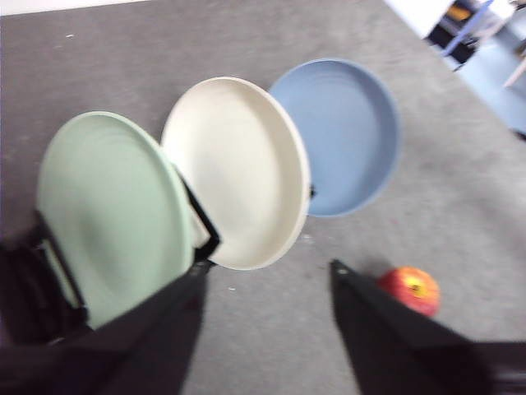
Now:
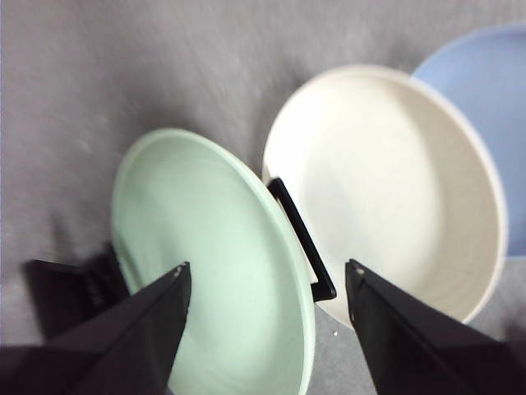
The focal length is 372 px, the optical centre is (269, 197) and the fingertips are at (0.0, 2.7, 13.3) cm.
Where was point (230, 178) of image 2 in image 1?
[132, 140]
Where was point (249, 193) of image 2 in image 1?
[149, 153]
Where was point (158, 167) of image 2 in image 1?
[74, 152]
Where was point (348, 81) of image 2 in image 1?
[212, 88]
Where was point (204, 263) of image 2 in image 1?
[115, 224]
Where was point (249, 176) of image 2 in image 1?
[148, 137]
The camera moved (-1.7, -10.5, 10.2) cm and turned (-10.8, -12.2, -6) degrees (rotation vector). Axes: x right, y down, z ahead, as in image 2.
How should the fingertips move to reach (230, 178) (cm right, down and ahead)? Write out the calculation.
In image 1: (132, 140)
Lens distortion: small
With the camera's turn undone = (132, 140) rotated by (10.8, 12.2, 6) degrees = (222, 60)
Shift in y = 60 - 178 = -118 px
Pixels from centre = 60 - 197 = -137 px
Depth = (focal length * move down - pixels from centre * move ahead) / shift = (372 * (-10.5) - (-137) * 10.2) / (-118) = (-3906 - (-1397.4)) / (-118) = -2508.6 / (-118) = 21.3 cm
Right of the camera = (x - centre x) * depth / focal length = (230 - 269) * 21.3 / 372 = -2.2 cm
Down from the camera = (y - centre y) * depth / focal length = (178 - 197) * 21.3 / 372 = -1.1 cm
From the fingertips = (right, down, depth) - fingertips = (-2.2, -1.1, 21.3) - (0.0, 2.7, 13.3) = (-2.2, -3.8, 8.0) cm
Between the fingers? no
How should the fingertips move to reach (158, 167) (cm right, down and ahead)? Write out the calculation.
In image 1: (74, 152)
Lens distortion: small
With the camera's turn undone = (74, 152) rotated by (10.8, 12.2, 6) degrees = (169, 69)
Shift in y = 69 - 167 = -98 px
Pixels from centre = 69 - 197 = -128 px
Depth = (focal length * move down - pixels from centre * move ahead) / shift = (372 * (-10.5) - (-128) * 10.2) / (-98) = (-3906 - (-1305.6)) / (-98) = -2600.4 / (-98) = 26.5 cm
Right of the camera = (x - centre x) * depth / focal length = (158 - 269) * 26.5 / 372 = -7.9 cm
Down from the camera = (y - centre y) * depth / focal length = (167 - 197) * 26.5 / 372 = -2.1 cm
From the fingertips = (right, down, depth) - fingertips = (-7.9, -2.1, 26.5) - (0.0, 2.7, 13.3) = (-7.9, -4.8, 13.2) cm
Between the fingers? no
